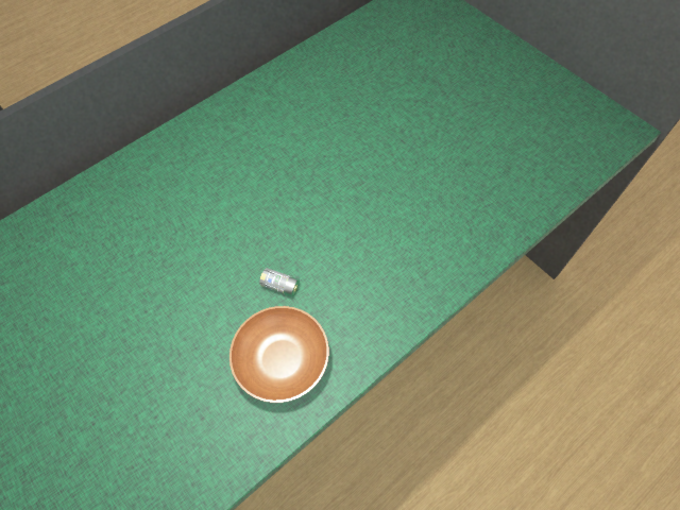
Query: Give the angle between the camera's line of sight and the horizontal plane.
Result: 62°
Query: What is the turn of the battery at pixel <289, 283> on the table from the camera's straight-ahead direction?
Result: 66°
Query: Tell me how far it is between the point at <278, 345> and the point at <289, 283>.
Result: 0.11 m
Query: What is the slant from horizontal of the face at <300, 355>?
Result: 1°
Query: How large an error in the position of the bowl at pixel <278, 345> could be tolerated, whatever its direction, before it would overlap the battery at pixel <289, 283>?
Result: 0.03 m
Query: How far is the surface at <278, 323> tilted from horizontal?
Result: 38°
